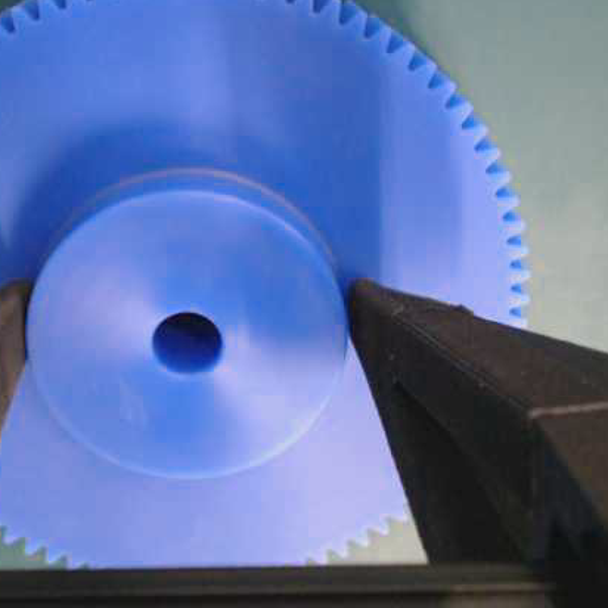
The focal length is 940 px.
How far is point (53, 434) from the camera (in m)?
0.182
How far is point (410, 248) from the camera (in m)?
0.170
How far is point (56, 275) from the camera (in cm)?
16.1
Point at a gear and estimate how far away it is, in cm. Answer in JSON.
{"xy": [183, 151], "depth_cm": 16.3}
